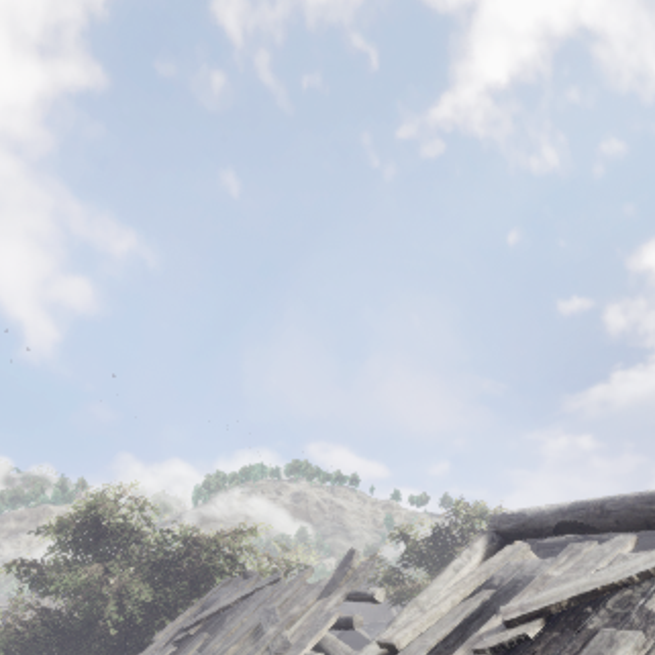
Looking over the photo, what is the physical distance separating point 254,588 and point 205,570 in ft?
27.5

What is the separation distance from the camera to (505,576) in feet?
23.8

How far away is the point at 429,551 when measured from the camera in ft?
97.2

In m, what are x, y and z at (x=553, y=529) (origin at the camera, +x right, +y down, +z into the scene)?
(3.01, 2.77, 8.16)

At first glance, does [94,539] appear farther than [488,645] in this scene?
Yes

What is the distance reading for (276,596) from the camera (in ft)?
41.2

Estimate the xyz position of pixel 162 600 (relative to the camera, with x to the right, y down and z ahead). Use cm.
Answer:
(-503, 856, 1905)

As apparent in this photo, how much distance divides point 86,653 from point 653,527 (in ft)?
60.7

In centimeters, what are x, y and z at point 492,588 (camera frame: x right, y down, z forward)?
(192, 310, 706)

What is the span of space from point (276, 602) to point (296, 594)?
51 cm

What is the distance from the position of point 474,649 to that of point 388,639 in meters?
1.42

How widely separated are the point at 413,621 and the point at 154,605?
15826 millimetres

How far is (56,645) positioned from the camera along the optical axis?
65.3 ft

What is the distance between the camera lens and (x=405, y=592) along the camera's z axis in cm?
2629

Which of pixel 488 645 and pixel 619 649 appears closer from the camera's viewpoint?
pixel 619 649

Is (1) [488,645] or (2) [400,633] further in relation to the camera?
(2) [400,633]

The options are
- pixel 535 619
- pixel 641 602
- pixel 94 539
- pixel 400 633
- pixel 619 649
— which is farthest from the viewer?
pixel 94 539

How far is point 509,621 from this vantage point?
18.5ft

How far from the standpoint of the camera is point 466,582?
747 centimetres

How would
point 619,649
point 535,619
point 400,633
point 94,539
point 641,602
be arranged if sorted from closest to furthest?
point 619,649 < point 641,602 < point 535,619 < point 400,633 < point 94,539

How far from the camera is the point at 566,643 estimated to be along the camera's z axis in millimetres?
5132

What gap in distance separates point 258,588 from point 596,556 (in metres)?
9.11

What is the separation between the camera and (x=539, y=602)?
5.75 metres
